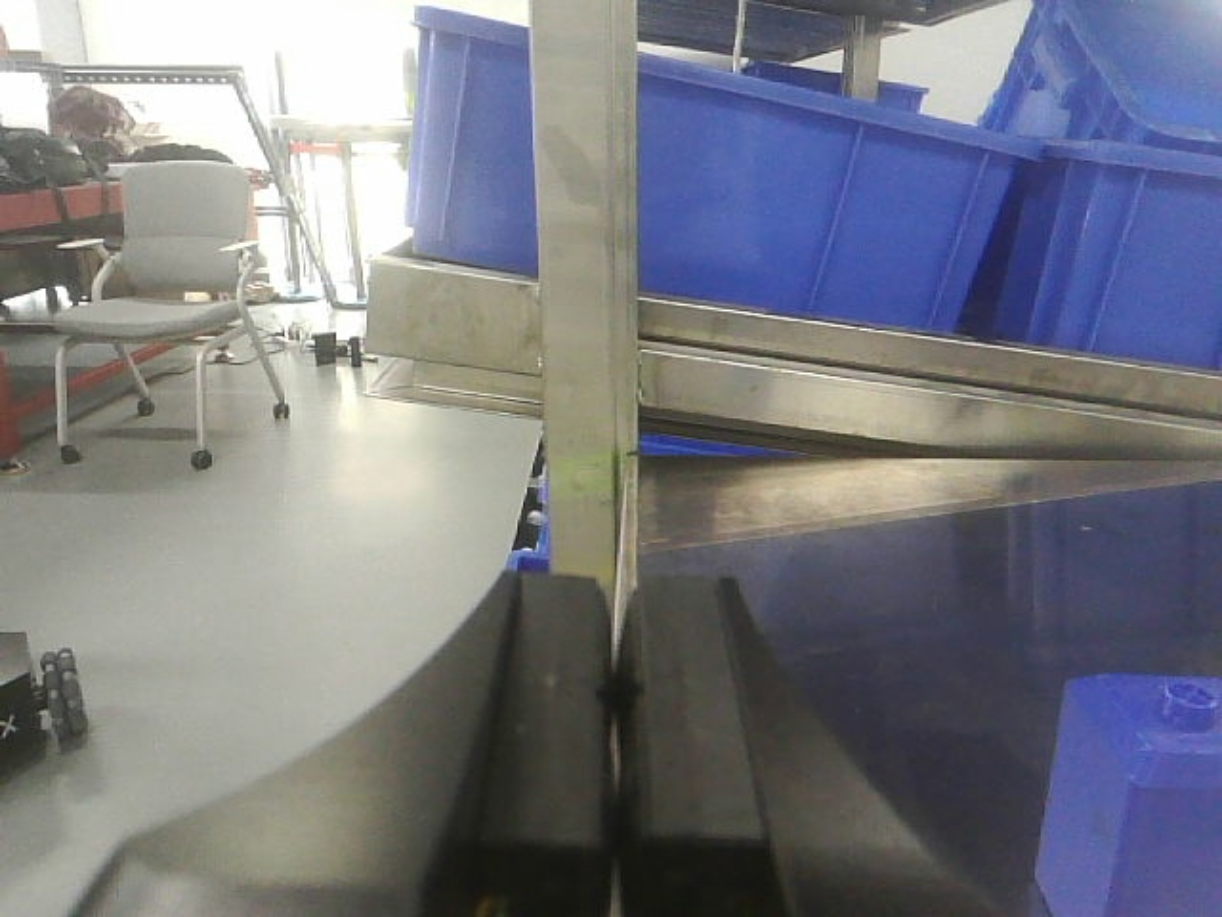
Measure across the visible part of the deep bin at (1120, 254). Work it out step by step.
Physical size ≈ 14.3 cm
Opposite edges: (1107, 352), (1136, 146)
Apparent size = √((1136 - 1107)² + (352 - 146)²) = 208 px
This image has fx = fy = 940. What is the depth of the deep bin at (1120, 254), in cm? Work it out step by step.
Distance = focal length × physical size / apparent size = 940 × 14.3 / 208 = 64.6 cm
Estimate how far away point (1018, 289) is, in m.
0.736
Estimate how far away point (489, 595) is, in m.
0.116
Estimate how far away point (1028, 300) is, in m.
0.717
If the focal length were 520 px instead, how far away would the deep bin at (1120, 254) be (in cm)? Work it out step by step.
Distance = focal length × physical size / apparent size = 520 × 14.3 / 208 = 35.8 cm
